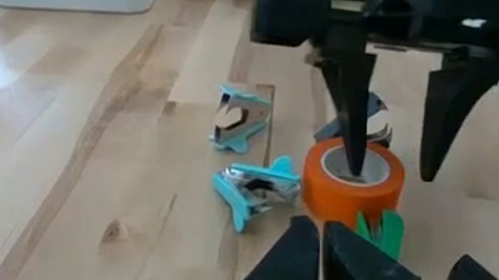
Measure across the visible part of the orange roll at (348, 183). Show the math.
Physical size ≈ 5.1 cm
Edges: (302, 176), (399, 192)
Size in the image = √((399 - 302)² + (192 - 176)²) = 98 px
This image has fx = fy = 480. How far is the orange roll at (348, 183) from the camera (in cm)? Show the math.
Depth = focal length × physical size / size in the image = 480 × 5.1 / 98 = 25.0 cm
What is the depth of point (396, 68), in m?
0.436
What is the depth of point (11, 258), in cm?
20.7
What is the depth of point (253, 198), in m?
0.250
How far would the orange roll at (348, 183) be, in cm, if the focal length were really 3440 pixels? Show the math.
Depth = focal length × physical size / size in the image = 3440 × 5.1 / 98 = 179.0 cm
